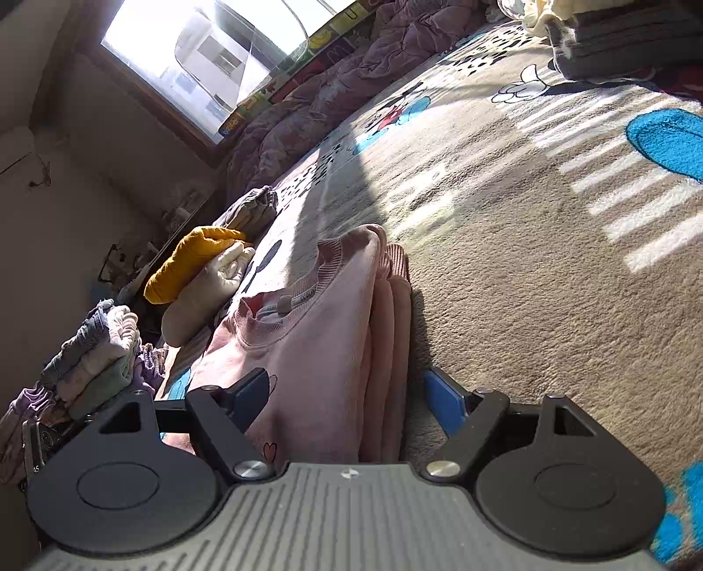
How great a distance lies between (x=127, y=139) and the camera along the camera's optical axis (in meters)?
1.634

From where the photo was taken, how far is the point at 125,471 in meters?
0.047

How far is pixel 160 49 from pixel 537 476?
2283 mm

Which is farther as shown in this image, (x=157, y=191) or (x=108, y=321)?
(x=157, y=191)

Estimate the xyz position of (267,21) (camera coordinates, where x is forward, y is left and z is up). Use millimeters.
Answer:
(1197, 411, 1417)

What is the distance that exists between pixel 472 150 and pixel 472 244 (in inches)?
5.38

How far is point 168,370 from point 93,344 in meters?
0.168

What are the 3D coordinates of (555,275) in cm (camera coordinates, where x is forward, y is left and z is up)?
(12.9, -9.5, 1.0)

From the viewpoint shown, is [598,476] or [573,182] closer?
[598,476]

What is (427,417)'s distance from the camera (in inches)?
4.86

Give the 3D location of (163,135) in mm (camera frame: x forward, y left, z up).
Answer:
(1638, 1160, 1016)

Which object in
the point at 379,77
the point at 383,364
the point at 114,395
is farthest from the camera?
the point at 379,77

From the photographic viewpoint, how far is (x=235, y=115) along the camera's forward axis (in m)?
1.511

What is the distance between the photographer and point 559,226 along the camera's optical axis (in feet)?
0.467

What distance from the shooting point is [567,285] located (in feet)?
0.395

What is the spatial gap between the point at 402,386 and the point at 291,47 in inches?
69.14

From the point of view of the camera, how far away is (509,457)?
2.18 inches

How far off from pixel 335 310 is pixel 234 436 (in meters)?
0.100

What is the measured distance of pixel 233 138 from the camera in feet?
5.255

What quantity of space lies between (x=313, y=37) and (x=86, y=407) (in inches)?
65.91

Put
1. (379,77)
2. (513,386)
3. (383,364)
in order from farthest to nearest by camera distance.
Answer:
(379,77), (383,364), (513,386)

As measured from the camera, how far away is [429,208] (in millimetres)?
251

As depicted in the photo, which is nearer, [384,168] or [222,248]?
[384,168]
